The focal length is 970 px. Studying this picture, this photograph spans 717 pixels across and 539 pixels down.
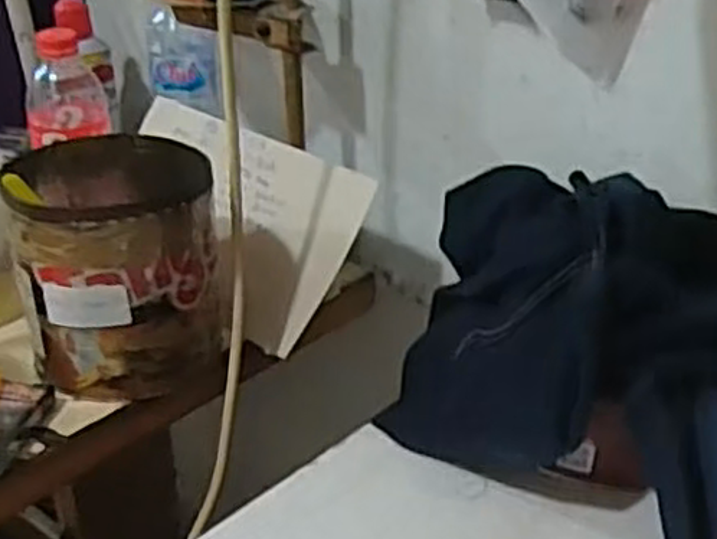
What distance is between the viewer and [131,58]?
3.563 ft

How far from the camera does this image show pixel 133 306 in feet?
2.246

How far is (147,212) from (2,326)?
0.229 meters

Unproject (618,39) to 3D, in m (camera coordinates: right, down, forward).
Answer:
(0.129, -0.113, 0.501)

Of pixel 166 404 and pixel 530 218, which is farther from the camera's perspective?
pixel 166 404

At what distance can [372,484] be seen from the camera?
0.614 meters

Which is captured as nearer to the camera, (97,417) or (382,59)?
(97,417)

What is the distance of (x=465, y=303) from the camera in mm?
688

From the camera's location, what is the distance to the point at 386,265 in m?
0.926

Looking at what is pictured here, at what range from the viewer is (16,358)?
80.0 centimetres

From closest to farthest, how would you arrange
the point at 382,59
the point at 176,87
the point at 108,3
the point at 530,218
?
the point at 530,218
the point at 382,59
the point at 176,87
the point at 108,3

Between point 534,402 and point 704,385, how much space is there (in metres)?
0.103

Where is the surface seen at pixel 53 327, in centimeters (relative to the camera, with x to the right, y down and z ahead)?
(-22.6, 4.4, 71.1)

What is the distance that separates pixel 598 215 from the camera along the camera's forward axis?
2.070 feet

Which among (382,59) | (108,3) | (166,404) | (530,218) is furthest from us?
(108,3)

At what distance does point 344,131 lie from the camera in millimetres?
903

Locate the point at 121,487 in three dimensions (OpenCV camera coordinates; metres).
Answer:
(-0.242, 0.223, 0.963)

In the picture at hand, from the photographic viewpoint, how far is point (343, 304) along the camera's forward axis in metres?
0.893

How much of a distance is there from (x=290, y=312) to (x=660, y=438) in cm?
34.5

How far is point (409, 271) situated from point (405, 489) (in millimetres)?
353

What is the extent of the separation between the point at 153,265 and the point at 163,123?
0.281m

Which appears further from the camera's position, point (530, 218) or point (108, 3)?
point (108, 3)

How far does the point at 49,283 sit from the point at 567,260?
1.160 ft
